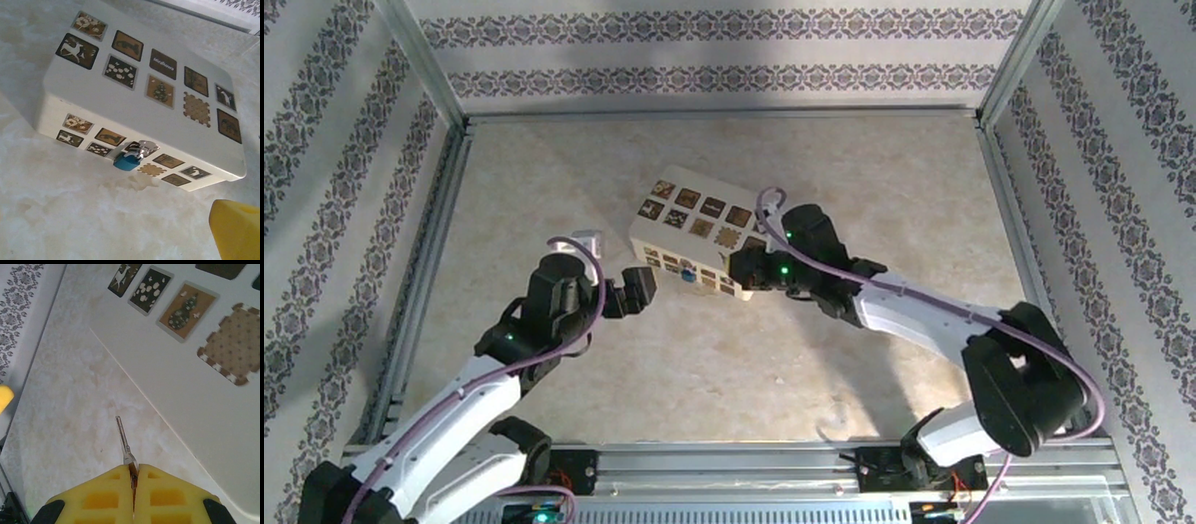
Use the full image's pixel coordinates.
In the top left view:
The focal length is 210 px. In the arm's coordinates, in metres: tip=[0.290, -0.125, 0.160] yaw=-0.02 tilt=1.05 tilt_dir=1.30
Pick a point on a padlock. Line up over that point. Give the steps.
Padlock: at (126, 159)
Where the gripper would land: (44, 236)
Gap right in the picture ≈ 0.078 m
Gap up in the picture ≈ 0.085 m
Picture right, in the arm's axes = (cos(yaw), sin(yaw)) = (cos(-0.02), sin(-0.02)) = (1.000, -0.020)
Picture up, in the arm's axes = (-sin(yaw), cos(yaw)) = (0.020, 1.000)
Move = gap right × picture right + gap up × picture up = 0.078 × (1.000, -0.020) + 0.085 × (0.020, 1.000) = (0.080, 0.083) m
Target = tip + move = (0.290, -0.125) + (0.080, 0.083) = (0.370, -0.042) m
Distance to move = √(0.080² + 0.083²) = 0.115 m
Lined up already (within 0.02 m)? 0.115 ≥ 0.02, so no
